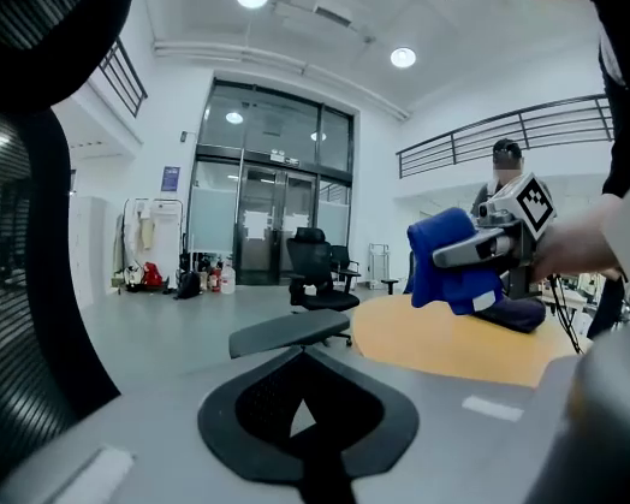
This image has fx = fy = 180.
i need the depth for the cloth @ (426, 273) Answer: 23 cm
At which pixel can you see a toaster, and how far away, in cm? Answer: I can't tell, because I don't see any toaster.
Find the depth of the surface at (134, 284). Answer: 204 cm
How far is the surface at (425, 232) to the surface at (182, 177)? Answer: 353 cm
